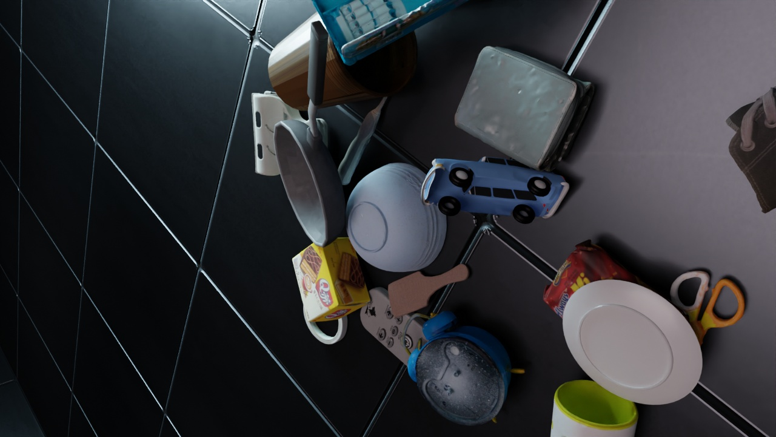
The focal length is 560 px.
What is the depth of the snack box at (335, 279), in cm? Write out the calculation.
Opposite edges: (313, 243), (331, 320)
True size parallel to the image plane ≈ 11.8 cm
Size in pixels = √((331 − 313)² + (320 − 243)²) = 79 px
Depth = focal length × true size ÷ size in pixels = 560 × 11.8 ÷ 79 = 83.6 cm
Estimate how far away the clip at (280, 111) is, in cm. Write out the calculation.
Opposite edges: (271, 91), (271, 176)
True size parallel to the image plane ≈ 12.9 cm
Size in pixels = 176 − 91 = 85 px
Depth = focal length × true size ÷ size in pixels = 560 × 12.9 ÷ 85 = 85.0 cm
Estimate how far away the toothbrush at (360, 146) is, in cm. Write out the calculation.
Opposite edges: (383, 97), (341, 183)
True size parallel to the image plane ≈ 13.1 cm
Size in pixels = √((383 − 341)² + (183 − 97)²) = 96 px
Depth = focal length × true size ÷ size in pixels = 560 × 13.1 ÷ 96 = 76.4 cm
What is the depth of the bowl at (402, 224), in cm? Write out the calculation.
Opposite edges: (397, 162), (396, 272)
True size parallel to the image plane ≈ 14.5 cm
Size in pixels = √((397 − 396)² + (272 − 162)²) = 110 px
Depth = focal length × true size ÷ size in pixels = 560 × 14.5 ÷ 110 = 73.8 cm
